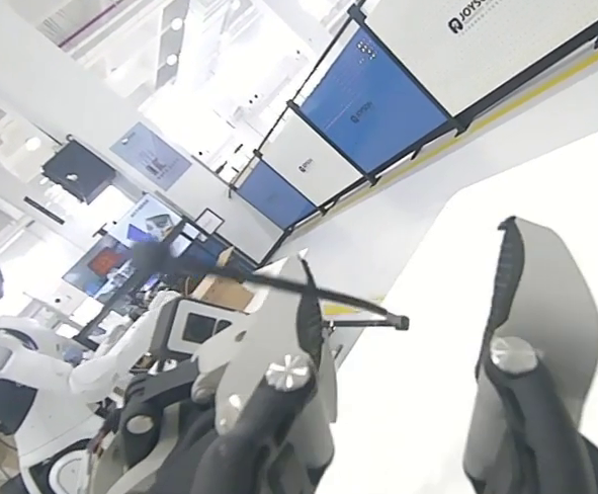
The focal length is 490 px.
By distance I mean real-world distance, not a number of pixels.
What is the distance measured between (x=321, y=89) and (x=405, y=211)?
4.445 feet

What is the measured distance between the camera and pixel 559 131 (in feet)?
6.135

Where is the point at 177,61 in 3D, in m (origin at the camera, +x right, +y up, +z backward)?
(-1.338, 2.284, -6.224)

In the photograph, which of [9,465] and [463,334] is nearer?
[463,334]

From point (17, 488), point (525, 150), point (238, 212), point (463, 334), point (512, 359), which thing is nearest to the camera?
point (512, 359)

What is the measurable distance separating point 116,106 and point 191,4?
1587 millimetres

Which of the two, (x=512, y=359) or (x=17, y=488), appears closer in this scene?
(x=512, y=359)

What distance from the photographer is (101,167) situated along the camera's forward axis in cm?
559.0

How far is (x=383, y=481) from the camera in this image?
0.383m

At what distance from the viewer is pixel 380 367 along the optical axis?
523 mm

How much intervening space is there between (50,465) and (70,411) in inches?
6.32

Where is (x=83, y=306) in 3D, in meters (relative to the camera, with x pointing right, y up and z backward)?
(-1.994, -0.598, -5.100)

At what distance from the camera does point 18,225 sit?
5653 millimetres

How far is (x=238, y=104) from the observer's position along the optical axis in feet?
19.594

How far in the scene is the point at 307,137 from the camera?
4.155m

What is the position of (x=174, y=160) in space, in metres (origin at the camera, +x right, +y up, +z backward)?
(-1.239, 0.955, -5.577)

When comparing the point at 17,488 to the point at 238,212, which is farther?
the point at 238,212

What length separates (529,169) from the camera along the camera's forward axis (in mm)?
539

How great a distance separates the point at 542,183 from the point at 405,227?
2253 millimetres

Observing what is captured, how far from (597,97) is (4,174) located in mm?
5788

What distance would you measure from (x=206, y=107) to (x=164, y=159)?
0.992 metres

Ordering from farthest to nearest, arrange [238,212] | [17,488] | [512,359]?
[238,212], [17,488], [512,359]

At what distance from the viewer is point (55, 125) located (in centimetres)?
540.5
